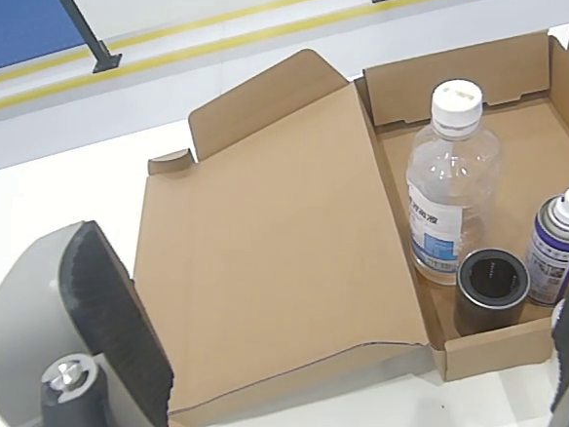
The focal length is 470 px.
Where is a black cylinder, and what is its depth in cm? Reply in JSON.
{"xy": [490, 274], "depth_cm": 34.2}
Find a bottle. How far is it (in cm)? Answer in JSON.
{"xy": [455, 160], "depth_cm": 29.8}
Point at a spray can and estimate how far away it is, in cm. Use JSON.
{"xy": [568, 220], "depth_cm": 30.8}
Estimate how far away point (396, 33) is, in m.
2.106
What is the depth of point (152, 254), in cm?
47.7
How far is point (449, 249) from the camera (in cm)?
35.8
